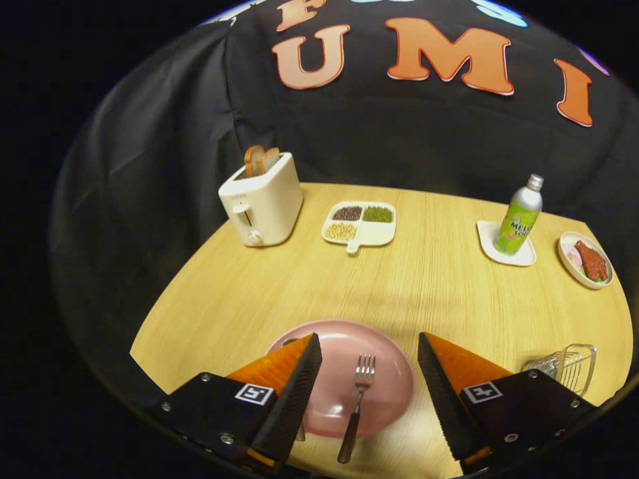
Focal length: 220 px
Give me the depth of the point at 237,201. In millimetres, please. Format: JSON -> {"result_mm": 421}
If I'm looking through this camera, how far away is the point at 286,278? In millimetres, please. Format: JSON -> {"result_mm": 423}
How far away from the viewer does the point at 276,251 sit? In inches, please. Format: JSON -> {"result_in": 19.4}
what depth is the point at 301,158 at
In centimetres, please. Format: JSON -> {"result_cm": 83.6}
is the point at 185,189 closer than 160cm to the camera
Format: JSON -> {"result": true}
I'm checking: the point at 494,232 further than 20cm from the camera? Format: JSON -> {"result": true}
